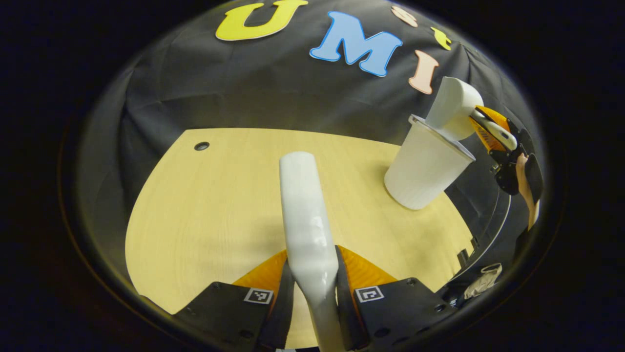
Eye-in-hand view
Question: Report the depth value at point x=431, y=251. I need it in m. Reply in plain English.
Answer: The z-distance from the camera to point x=431, y=251 is 0.311 metres.

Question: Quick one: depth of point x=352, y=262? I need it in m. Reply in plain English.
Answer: In this image, the depth of point x=352, y=262 is roughly 0.109 metres.

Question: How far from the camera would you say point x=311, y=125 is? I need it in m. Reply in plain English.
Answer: From the look of it, point x=311, y=125 is 0.688 metres from the camera.

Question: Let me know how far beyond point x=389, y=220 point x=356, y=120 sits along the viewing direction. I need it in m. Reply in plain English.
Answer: Point x=356, y=120 sits deeper in the scene than point x=389, y=220, by 0.325 metres.

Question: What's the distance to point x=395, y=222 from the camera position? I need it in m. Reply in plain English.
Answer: The z-distance from the camera to point x=395, y=222 is 0.381 metres.

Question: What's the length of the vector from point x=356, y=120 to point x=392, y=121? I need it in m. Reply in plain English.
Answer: Point x=356, y=120 and point x=392, y=121 sit about 0.237 metres from each other.

